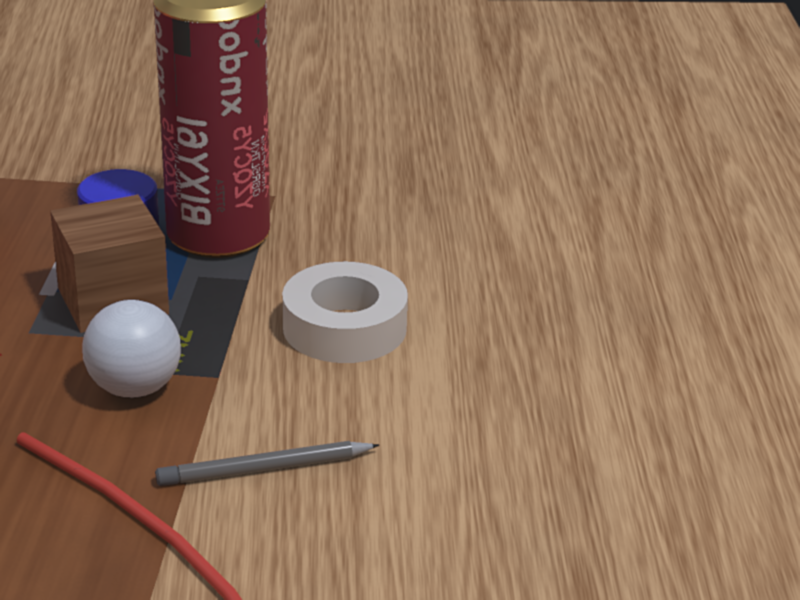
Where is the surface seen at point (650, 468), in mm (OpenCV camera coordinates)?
(106, 72, 725)

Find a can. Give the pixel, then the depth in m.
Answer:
(214,123), 0.815 m

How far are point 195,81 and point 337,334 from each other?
0.139 meters

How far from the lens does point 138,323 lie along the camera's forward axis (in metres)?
0.735

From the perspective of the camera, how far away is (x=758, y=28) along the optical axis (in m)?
1.122

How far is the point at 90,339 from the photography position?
73.8 cm

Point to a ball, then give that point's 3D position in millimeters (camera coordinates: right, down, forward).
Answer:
(131, 348), at (-115, 21, 731)

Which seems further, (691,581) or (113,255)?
(113,255)

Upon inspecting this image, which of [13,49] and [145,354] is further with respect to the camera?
[13,49]

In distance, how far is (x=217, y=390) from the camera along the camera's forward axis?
2.508 ft

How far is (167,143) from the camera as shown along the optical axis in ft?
2.733

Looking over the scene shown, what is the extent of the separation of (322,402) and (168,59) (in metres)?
0.182

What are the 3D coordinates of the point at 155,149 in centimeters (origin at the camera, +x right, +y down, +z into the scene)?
(-13.7, -8.4, 95.8)

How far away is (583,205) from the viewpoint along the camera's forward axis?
3.005 feet

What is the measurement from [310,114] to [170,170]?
0.177 meters

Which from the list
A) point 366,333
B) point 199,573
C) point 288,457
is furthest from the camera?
point 366,333

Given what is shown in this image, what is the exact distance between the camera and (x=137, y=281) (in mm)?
798

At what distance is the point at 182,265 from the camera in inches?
33.59

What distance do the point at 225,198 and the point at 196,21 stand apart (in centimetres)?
9.4
